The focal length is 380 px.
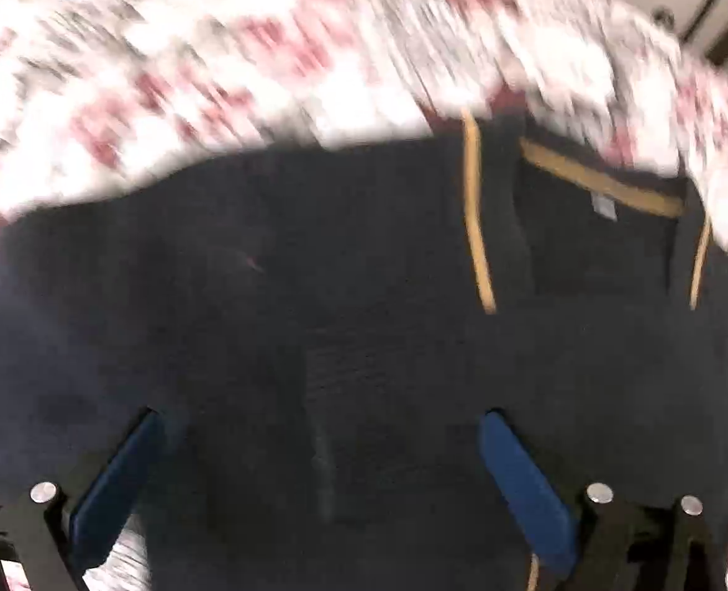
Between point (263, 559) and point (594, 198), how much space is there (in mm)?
226

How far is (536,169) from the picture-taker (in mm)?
165

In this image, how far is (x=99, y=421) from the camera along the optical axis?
12.6cm

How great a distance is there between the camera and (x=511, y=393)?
0.475 feet

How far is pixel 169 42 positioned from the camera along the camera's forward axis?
15.9 centimetres

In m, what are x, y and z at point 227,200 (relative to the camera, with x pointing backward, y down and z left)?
(-0.146, -0.039, 0.055)

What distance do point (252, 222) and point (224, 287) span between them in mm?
28

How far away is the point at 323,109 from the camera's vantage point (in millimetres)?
164

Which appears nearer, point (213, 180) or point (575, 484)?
point (575, 484)

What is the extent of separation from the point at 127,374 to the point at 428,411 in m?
0.121

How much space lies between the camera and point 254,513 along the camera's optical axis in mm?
129

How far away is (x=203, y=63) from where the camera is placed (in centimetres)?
16.1

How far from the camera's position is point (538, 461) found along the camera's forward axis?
84 mm

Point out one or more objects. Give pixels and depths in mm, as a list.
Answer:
- floral-covered counter [140,23]: 154 mm
- navy sweater [264,302]: 142 mm

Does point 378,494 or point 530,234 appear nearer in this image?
point 378,494

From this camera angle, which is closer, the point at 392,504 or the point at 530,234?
the point at 392,504

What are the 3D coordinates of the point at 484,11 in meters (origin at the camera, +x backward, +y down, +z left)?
(-0.171, -0.165, -0.076)

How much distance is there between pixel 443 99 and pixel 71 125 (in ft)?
0.618
